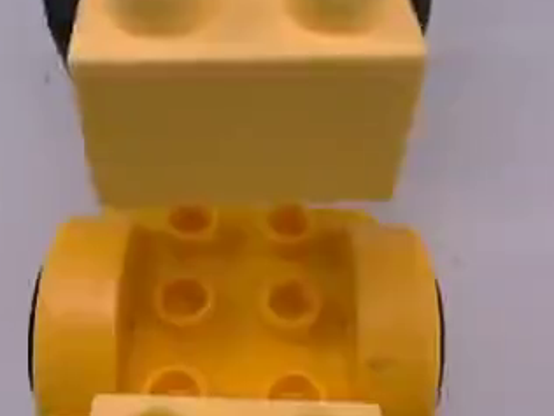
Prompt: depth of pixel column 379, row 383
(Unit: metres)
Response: 0.092 metres

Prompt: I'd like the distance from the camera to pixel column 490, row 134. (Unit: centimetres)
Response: 17.1 centimetres

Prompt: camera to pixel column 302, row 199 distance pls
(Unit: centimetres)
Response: 7.6 centimetres

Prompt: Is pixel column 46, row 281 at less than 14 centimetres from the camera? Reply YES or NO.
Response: YES

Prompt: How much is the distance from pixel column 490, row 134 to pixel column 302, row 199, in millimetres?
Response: 108 millimetres

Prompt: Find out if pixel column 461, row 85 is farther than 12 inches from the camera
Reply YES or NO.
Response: NO

